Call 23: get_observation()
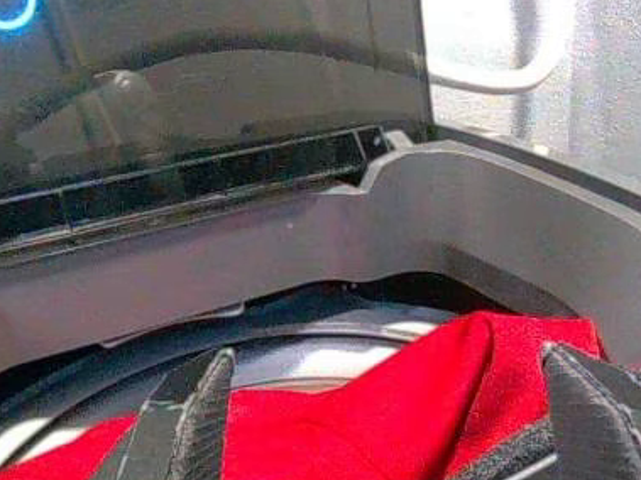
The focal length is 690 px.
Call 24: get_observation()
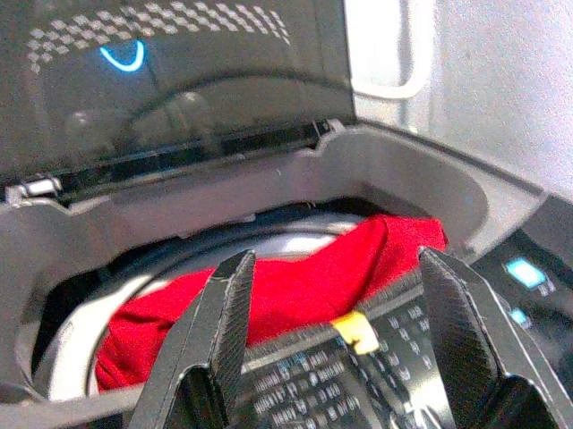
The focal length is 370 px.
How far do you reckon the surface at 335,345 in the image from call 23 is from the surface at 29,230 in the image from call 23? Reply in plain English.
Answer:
Roughly 226 millimeters.
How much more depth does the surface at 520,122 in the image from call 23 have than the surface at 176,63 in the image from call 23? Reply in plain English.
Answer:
Close to 346 millimeters.
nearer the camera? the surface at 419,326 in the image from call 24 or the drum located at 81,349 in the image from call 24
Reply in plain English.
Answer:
The surface at 419,326 in the image from call 24 is in front.
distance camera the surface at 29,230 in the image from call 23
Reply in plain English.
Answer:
396 millimeters from the camera.
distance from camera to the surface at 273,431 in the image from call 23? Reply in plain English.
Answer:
Approximately 328 millimeters.
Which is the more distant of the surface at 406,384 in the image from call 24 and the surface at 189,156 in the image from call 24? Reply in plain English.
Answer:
The surface at 189,156 in the image from call 24 is the more distant one.
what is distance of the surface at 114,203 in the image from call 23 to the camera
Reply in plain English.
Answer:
Close to 415 millimeters.
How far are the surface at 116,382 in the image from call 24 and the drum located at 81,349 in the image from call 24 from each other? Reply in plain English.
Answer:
Straight line: 77 millimeters.
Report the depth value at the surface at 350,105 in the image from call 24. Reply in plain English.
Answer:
Estimated at 480 millimeters.
